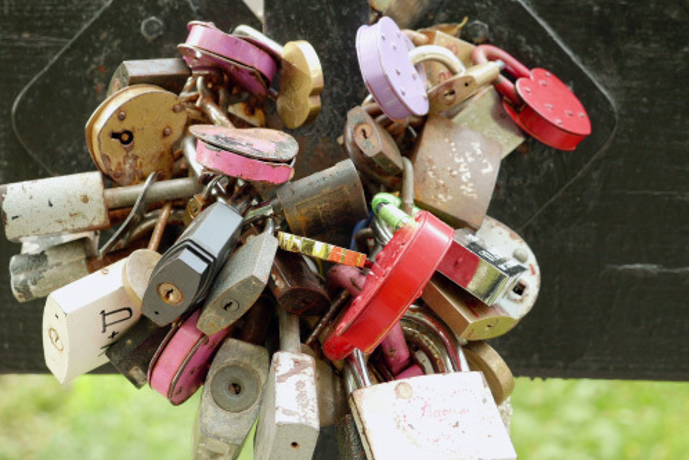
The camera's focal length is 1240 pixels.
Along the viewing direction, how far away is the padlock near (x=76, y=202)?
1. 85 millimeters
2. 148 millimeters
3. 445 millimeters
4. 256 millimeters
3.

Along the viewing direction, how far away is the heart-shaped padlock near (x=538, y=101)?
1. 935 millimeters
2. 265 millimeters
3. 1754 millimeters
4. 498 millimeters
4.

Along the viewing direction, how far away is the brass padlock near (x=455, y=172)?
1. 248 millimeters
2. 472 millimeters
2.

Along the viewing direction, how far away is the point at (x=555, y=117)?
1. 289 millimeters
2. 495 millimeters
2.

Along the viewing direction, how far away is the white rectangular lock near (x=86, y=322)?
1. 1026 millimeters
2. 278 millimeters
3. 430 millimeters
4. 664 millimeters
3.

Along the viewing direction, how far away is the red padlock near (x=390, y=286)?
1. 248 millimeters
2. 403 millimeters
2.

